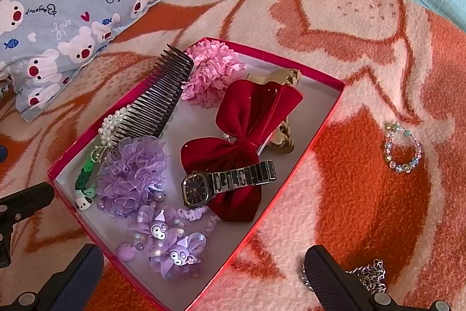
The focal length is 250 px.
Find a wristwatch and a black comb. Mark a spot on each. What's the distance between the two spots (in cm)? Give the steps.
Wristwatch: pixel (200, 186), depth ~ 20.9 cm
Black comb: pixel (148, 114), depth ~ 26.5 cm
Gap across the image ~ 9.5 cm
Depth gap = 26.5 - 20.9 = 5.6 cm
Distance = sqrt(gap across the image**2 + depth gap**2) = sqrt(9.5**2 + 5.6**2) = 11.0 cm
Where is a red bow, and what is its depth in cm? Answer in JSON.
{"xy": [252, 111], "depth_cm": 21.4}
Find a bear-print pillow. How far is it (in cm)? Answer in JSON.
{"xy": [42, 26], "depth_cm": 31.0}
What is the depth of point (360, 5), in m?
0.295
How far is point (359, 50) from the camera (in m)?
0.281
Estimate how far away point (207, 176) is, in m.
0.207
